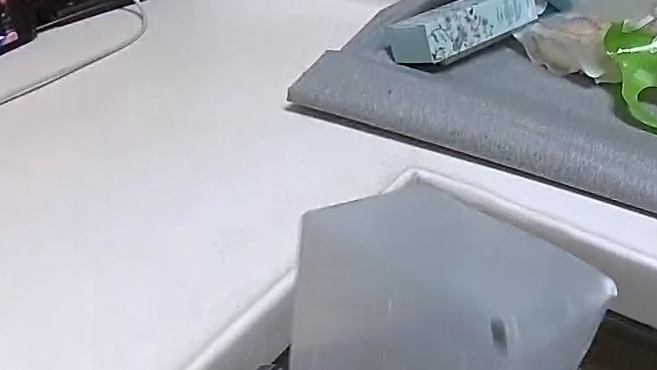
camera depth of the grey mat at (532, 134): 0.376 m
required jaw opening for the pale blue carton: 0.041 m
